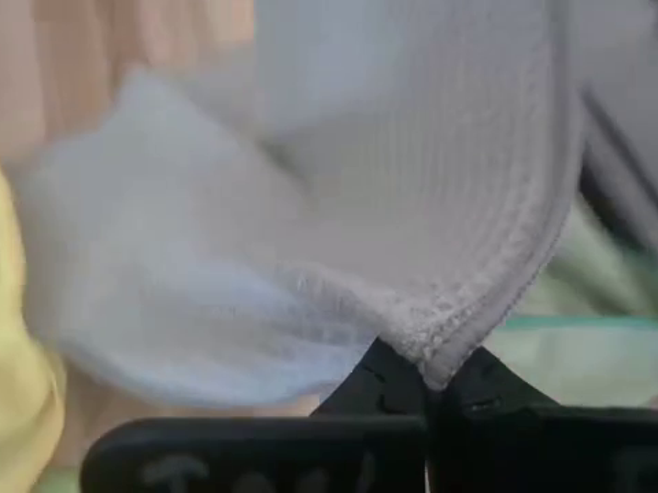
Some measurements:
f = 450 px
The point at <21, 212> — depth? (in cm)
That's 28.2 cm.
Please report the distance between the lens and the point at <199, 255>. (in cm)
Roughly 25.3 cm from the viewpoint.
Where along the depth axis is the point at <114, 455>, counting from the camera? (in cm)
I'd estimate 3.7 cm.
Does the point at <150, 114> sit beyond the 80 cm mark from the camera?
No.
